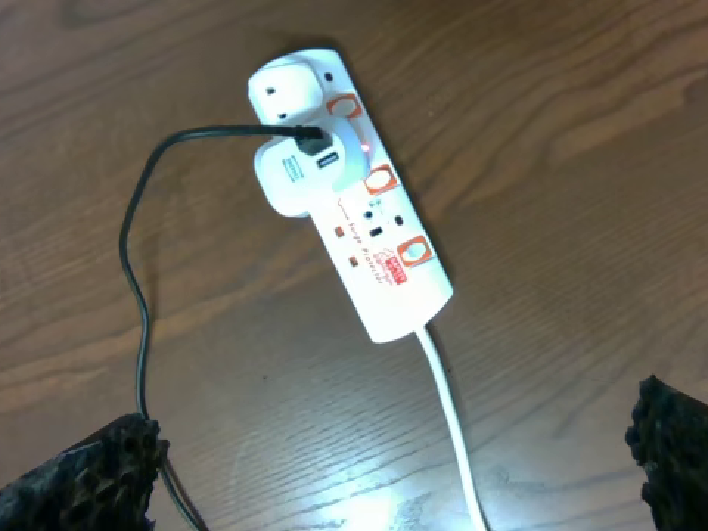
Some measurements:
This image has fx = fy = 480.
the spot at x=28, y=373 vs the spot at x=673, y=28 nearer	The spot at x=673, y=28
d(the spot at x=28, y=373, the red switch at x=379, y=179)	315 mm
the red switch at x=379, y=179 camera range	321 mm
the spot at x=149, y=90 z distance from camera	365 mm
